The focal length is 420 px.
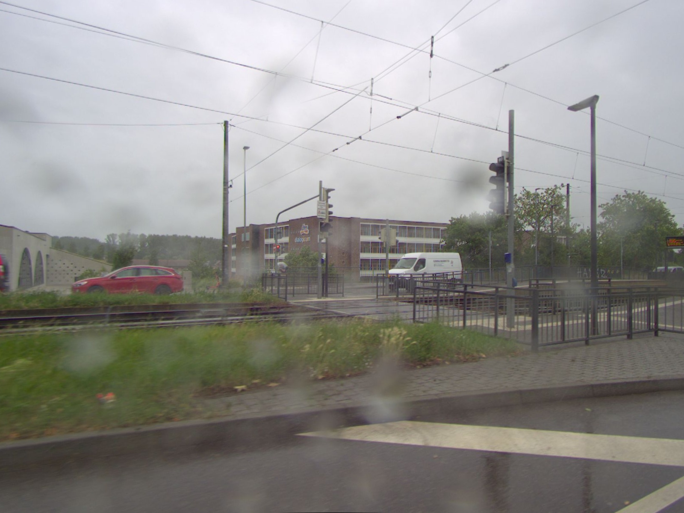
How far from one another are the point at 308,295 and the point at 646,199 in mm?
60196

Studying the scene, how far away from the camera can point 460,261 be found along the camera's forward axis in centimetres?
2905

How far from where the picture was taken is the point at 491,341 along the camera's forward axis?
6376 millimetres

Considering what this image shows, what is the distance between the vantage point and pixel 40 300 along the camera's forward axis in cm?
1104

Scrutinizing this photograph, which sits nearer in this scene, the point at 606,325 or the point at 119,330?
the point at 119,330

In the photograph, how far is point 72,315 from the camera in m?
10.5

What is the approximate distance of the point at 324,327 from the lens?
683 cm

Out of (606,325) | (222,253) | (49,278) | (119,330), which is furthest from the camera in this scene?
(222,253)

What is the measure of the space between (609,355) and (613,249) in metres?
69.8

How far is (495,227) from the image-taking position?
48.9 m

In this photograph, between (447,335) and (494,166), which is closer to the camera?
(447,335)

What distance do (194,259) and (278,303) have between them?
41574 mm

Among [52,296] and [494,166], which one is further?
[52,296]

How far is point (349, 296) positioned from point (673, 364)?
1101 centimetres

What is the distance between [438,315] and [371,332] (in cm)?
164

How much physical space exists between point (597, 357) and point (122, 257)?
128 ft

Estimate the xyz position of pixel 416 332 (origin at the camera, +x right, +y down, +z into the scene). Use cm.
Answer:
(105, 104, 599)

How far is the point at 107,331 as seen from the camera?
19.0 feet

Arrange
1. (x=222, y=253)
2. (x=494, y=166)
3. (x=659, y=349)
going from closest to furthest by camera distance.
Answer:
(x=659, y=349) → (x=494, y=166) → (x=222, y=253)

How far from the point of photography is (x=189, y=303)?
41.5ft

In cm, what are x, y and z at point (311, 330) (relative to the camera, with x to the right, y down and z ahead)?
(-47, 108, 640)

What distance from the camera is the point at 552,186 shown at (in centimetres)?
4983

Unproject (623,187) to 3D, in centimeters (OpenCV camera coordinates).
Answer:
(4159, -983, 6303)
